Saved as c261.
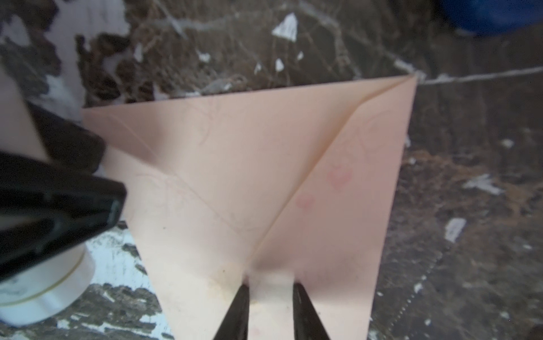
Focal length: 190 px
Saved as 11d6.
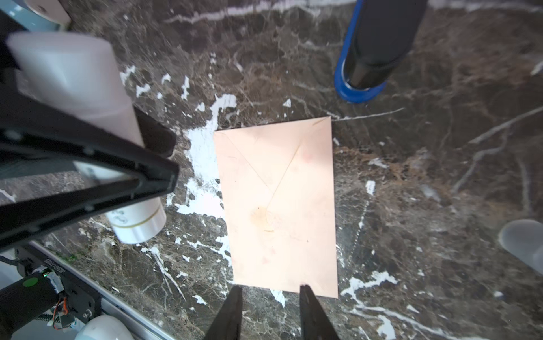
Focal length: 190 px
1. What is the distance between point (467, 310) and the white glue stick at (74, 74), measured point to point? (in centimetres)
About 28 centimetres
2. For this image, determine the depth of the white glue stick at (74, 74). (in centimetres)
About 6 centimetres
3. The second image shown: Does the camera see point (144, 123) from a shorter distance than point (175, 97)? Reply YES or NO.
YES
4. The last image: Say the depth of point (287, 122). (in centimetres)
About 16 centimetres
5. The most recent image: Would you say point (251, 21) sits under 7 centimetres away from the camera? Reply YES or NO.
NO
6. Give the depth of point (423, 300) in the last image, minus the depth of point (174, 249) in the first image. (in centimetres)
8 centimetres
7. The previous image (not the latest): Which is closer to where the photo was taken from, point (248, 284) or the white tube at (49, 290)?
The white tube at (49, 290)
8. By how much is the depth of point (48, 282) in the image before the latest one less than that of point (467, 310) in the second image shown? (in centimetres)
9 centimetres
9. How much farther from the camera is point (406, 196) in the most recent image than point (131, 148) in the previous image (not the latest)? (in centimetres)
8 centimetres
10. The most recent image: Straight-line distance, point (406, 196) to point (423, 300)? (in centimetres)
About 9 centimetres
